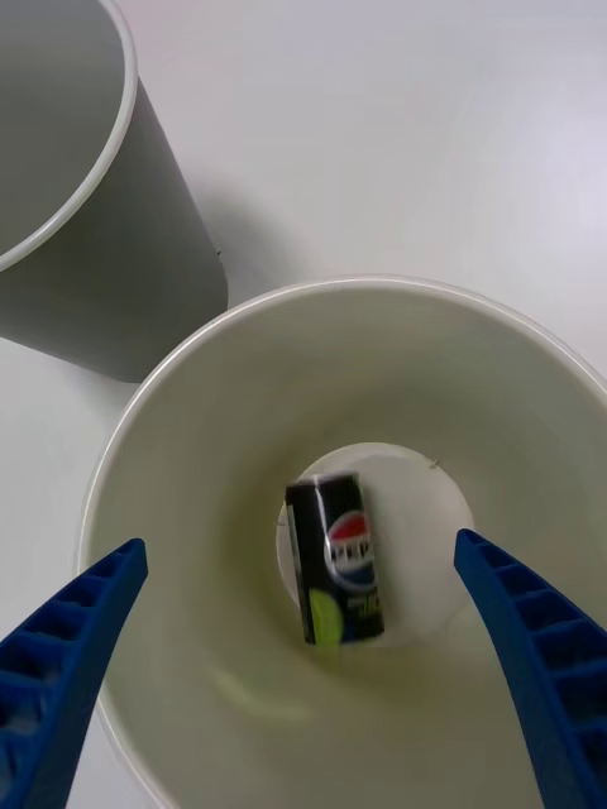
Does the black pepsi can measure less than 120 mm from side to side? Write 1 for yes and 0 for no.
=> 1
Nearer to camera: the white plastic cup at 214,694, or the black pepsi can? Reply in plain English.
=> Pretty sure it's the white plastic cup.
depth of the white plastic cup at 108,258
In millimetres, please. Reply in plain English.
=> About 270 mm from the camera.
